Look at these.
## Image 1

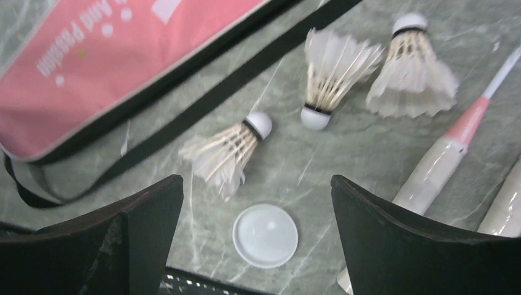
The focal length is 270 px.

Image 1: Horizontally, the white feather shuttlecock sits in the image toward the right.
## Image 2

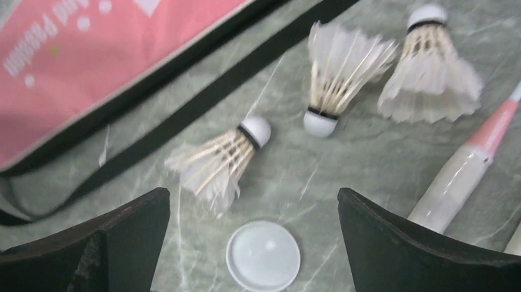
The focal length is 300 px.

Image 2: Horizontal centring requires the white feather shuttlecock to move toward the left.
